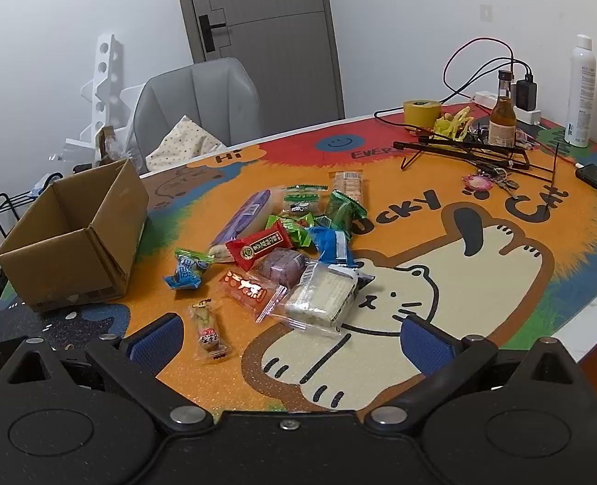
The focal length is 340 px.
**What's the camera depth reading for the surface at (119, 476)? Reply in plain English.**
Roughly 3.7 cm from the viewpoint.

**camera to the surface at (235, 98) distance pls
Reply in plain English.**
It's roughly 112.5 cm from the lens.

**please estimate depth for the surface at (483, 185)
Reply in plain English.**
About 43.8 cm from the camera.

**Which is more close to camera, the surface at (518, 157) or the surface at (87, 303)? Reply in plain English.**
The surface at (87, 303) is nearer.

**need distance the surface at (119, 476) to the surface at (87, 303)
Reply in plain English.**
Approximately 39.3 cm.

**how far the surface at (483, 185) from the surface at (429, 364)
Reply in plain English.**
About 41.7 cm.

**Compare the surface at (429, 364) with the surface at (130, 75): which one is closer to the camera? Reply in plain English.**
The closer one is the surface at (429, 364).

